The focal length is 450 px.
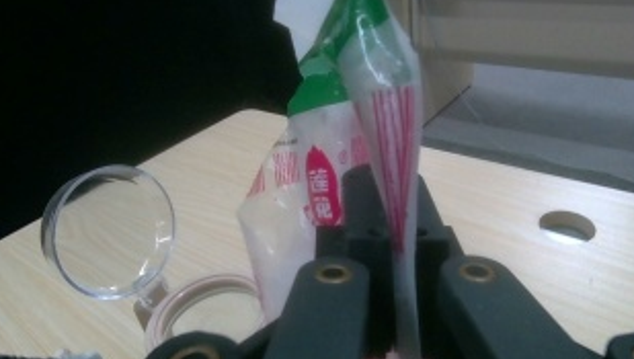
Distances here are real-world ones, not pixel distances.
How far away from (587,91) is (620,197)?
1906 mm

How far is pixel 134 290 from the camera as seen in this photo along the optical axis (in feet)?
0.922

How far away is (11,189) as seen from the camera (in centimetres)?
92.5

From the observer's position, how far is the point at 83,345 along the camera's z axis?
0.392 m

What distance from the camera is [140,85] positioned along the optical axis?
1.104 m

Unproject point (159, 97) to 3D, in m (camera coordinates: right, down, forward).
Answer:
(-0.400, -0.209, 1.147)

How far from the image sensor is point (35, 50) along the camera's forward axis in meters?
0.928

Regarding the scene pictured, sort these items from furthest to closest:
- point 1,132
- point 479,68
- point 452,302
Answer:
point 479,68
point 1,132
point 452,302

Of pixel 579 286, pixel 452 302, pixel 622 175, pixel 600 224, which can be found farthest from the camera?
pixel 622 175

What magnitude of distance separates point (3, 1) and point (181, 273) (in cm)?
77.4

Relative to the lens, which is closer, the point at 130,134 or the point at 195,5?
the point at 130,134

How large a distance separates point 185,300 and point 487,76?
234.5cm

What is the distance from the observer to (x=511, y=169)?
51.5 cm

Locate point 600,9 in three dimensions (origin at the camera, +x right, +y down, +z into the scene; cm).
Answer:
(89.3, -53.7, 134.7)

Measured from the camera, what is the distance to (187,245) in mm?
485

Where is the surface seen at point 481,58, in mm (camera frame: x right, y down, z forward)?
(627, -462, 1662)

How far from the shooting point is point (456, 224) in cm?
44.6

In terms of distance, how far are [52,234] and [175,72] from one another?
3.347 ft

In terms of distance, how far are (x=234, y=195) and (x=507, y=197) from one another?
31.6 cm

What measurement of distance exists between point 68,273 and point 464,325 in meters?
0.244

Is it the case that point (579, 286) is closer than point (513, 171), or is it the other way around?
point (579, 286)

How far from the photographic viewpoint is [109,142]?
1.065 metres
